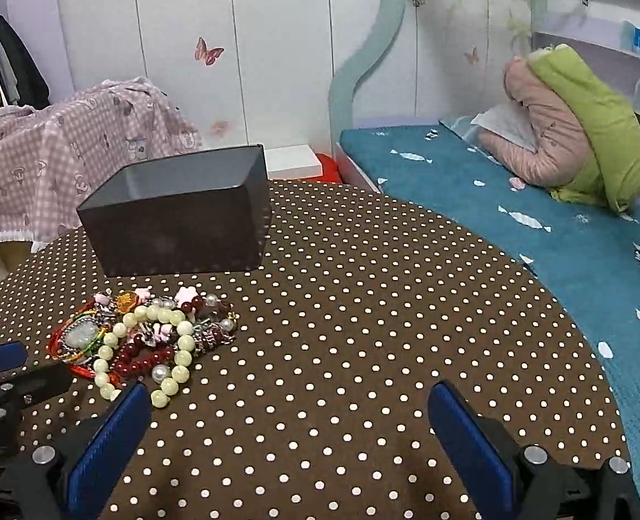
### Distance of the surface at column 147, row 490 relative to the surface at column 533, row 372 in inches?
approx. 8.5 inches

### Which of the surface at column 147, row 490 and the surface at column 548, row 225 is the camera farther from?
the surface at column 548, row 225

### How far from the camera would you say the surface at column 563, row 125 is in inches?
approx. 34.0 inches

### How far from the surface at column 563, row 125 is the surface at column 331, row 470 in inches?
approx. 48.1 inches

### Depth reading at the surface at column 533, row 372 in inches?
approx. 6.5 inches

